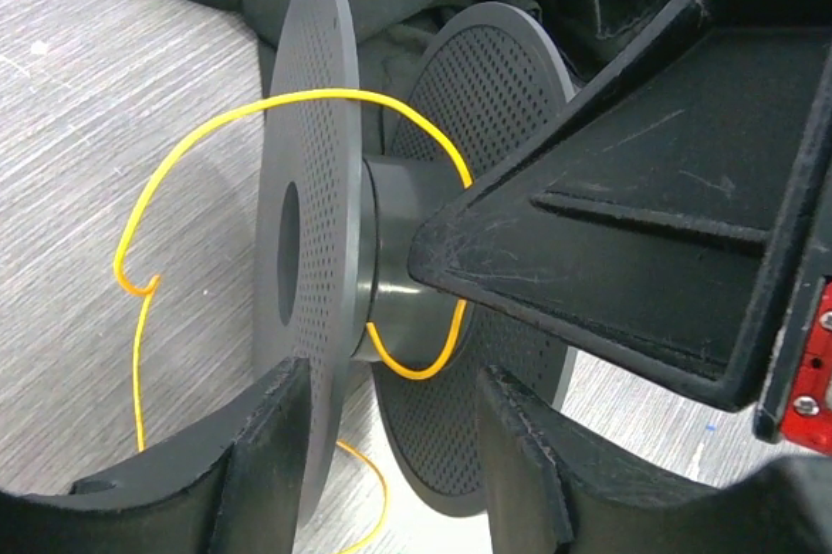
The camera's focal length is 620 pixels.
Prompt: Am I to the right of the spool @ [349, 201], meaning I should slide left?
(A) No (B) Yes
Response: (B) Yes

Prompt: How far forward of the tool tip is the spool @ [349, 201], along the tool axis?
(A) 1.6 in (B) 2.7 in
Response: (A) 1.6 in

